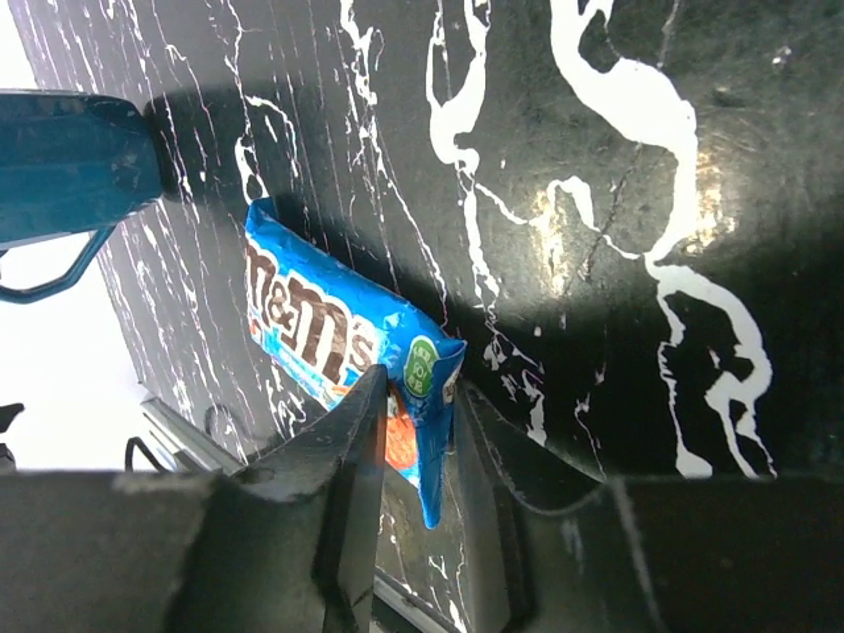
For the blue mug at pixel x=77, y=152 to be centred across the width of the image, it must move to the right.
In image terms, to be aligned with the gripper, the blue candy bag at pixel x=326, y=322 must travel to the right.
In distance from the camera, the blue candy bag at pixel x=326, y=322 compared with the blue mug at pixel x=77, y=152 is closer.
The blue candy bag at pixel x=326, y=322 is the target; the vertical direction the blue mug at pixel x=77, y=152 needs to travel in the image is down.
